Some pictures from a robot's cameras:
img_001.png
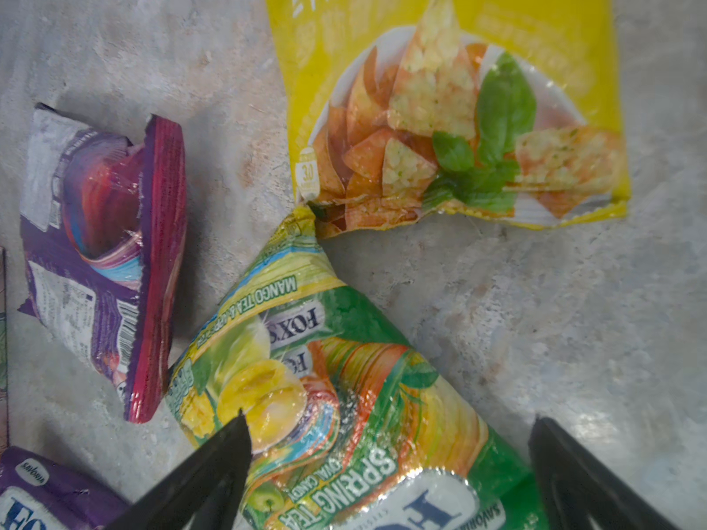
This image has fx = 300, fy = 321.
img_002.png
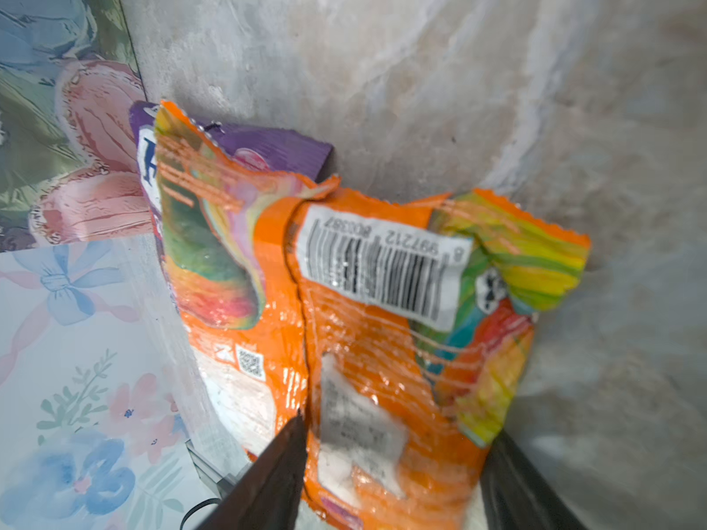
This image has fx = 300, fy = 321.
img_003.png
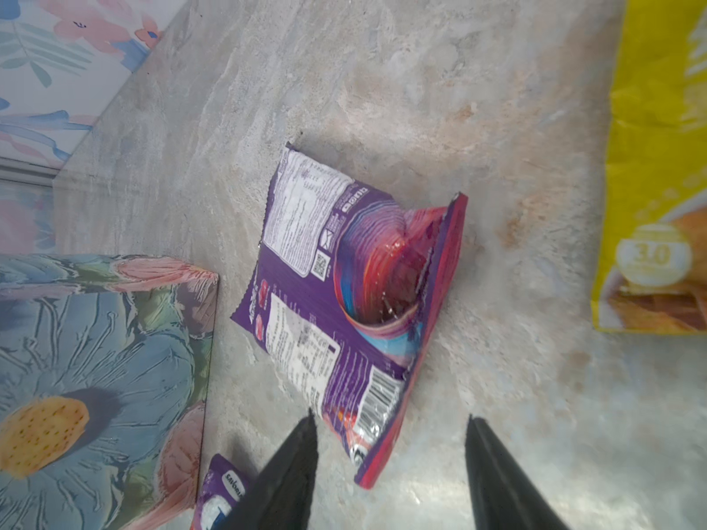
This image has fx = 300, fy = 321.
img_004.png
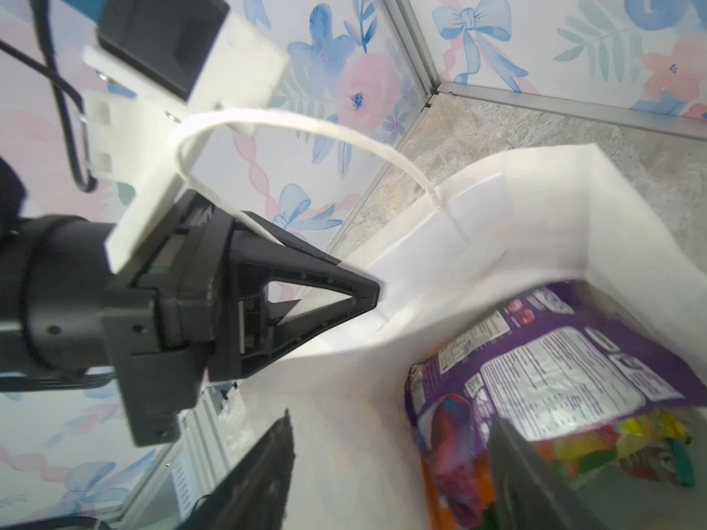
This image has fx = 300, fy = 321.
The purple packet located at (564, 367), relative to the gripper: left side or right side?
right
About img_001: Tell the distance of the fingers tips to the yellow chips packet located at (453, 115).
9.3 centimeters
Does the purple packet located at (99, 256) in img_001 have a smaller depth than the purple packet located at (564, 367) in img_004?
yes
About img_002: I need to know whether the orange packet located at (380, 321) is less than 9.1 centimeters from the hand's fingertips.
yes
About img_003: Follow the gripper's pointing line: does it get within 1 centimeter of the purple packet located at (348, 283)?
no
